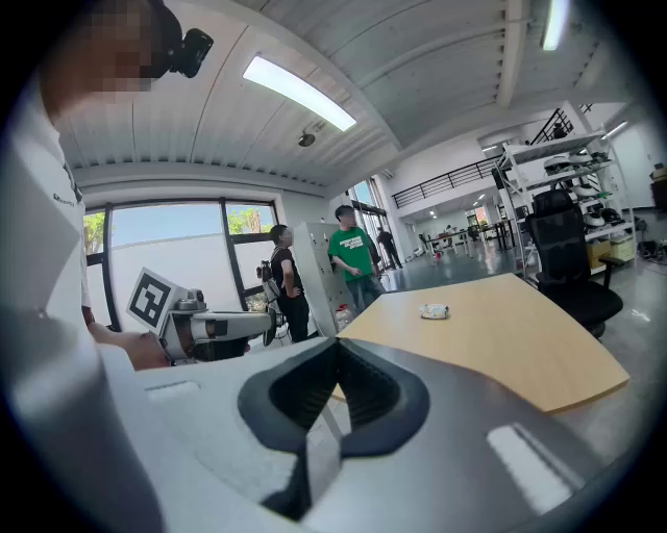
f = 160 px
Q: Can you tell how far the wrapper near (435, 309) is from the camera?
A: Approx. 62 cm
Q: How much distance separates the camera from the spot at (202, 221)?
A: Approx. 172 cm
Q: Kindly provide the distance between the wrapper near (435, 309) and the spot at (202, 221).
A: Approx. 266 cm
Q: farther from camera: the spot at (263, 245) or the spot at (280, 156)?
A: The spot at (263, 245)
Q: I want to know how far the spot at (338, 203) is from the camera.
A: Approx. 361 cm
